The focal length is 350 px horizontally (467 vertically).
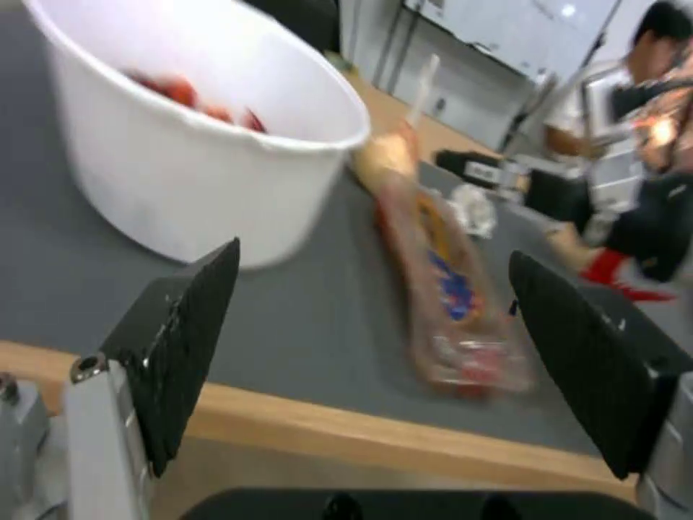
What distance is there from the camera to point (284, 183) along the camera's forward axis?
0.234 m

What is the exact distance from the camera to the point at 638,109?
0.254m

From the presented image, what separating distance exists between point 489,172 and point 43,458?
32.2cm

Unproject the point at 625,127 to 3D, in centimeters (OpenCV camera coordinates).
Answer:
(20.3, -7.3, 25.2)

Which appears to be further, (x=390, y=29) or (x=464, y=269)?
(x=390, y=29)

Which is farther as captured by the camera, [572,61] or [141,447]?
[572,61]

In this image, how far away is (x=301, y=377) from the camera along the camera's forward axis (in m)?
0.229

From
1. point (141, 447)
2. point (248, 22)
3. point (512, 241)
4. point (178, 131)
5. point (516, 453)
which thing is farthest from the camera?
point (512, 241)

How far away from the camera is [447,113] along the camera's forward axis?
10.315 feet

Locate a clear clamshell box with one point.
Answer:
[447, 289]

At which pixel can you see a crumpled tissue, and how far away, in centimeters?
(473, 209), 46.7 centimeters

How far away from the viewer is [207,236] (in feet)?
0.769

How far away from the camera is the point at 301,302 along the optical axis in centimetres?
27.1

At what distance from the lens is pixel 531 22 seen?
278.8cm

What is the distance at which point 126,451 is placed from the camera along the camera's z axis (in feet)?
0.209

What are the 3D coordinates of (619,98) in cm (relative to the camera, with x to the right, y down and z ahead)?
(20.1, -9.0, 25.4)

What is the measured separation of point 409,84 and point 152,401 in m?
3.198

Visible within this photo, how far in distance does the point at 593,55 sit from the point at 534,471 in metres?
3.621

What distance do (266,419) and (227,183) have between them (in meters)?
0.108
